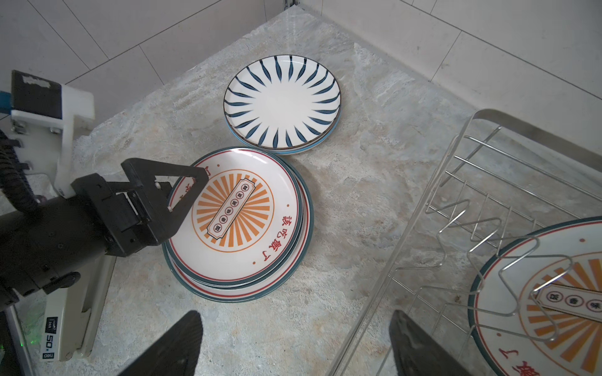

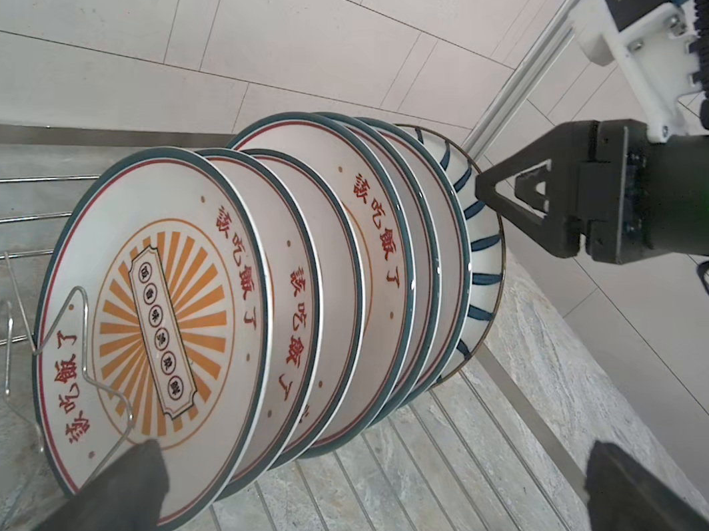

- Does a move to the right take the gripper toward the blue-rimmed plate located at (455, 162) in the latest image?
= Yes
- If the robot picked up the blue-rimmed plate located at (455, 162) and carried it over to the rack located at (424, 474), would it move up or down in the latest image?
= down
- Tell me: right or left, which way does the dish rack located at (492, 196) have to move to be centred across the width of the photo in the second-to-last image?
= left
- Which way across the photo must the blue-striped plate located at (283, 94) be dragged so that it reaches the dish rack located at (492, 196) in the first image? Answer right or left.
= right
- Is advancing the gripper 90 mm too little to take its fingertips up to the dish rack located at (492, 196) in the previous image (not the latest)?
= Yes
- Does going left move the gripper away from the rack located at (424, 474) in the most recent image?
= Yes
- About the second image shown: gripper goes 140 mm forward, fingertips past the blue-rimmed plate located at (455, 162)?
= No
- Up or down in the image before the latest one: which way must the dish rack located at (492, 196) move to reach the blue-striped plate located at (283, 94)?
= up
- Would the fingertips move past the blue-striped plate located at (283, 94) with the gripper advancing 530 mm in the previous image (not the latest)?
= Yes
